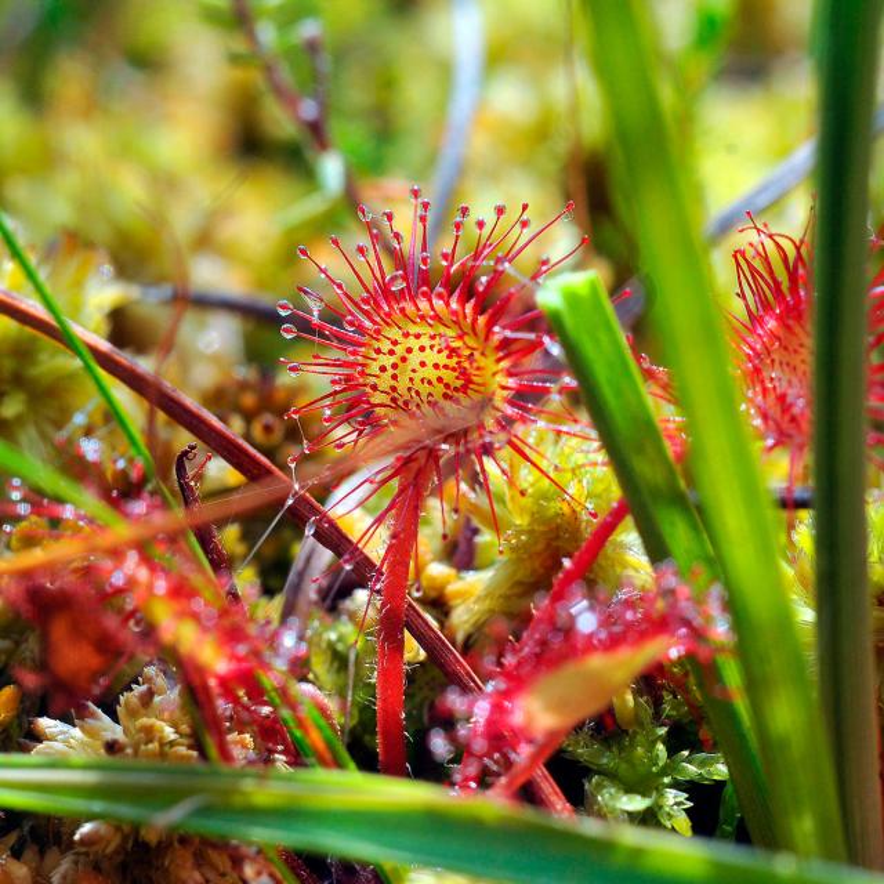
From the viewpoint of this photo, the red stem seen at x=395, y=620 is 7.3 cm away.
Going straight from the blade of grass tip seen at x=654, y=503 to the red stem seen at x=395, y=620 covers 1.5 cm.
Taking depth into account, the spot at pixel x=648, y=456 and the reddish plant tissue seen at x=428, y=387 are 1.5 cm apart.
